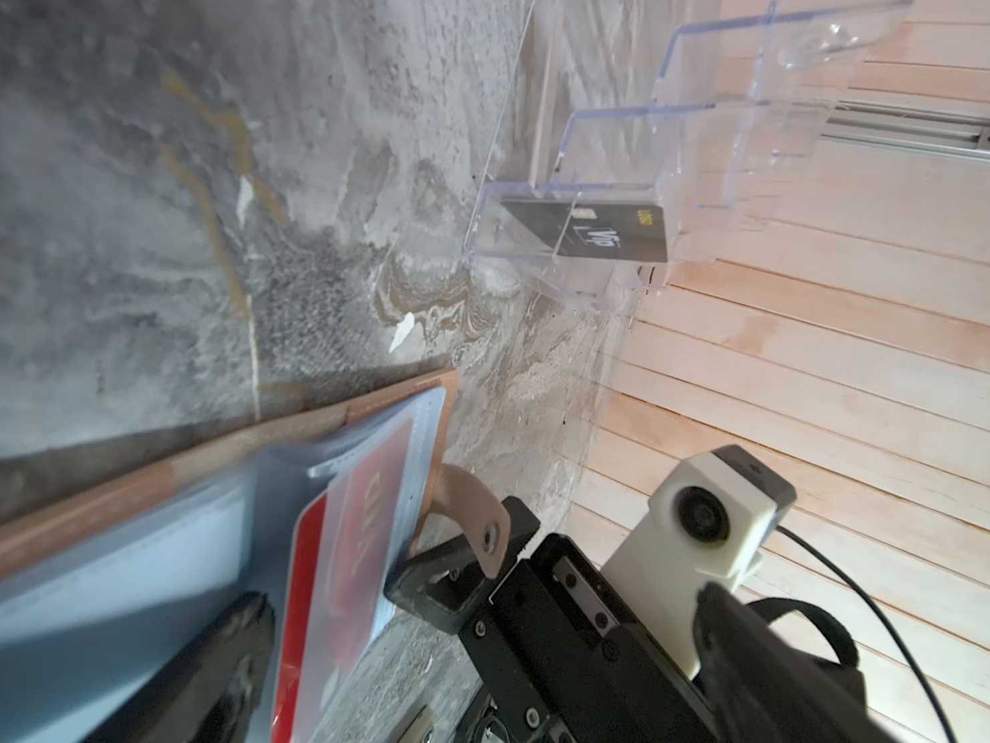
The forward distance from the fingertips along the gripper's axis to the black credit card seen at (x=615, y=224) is 10 centimetres.
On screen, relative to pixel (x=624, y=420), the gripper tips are lower.
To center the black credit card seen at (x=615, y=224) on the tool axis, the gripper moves 5 centimetres to the right and 5 centimetres up.
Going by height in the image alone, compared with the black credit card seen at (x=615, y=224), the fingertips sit lower.
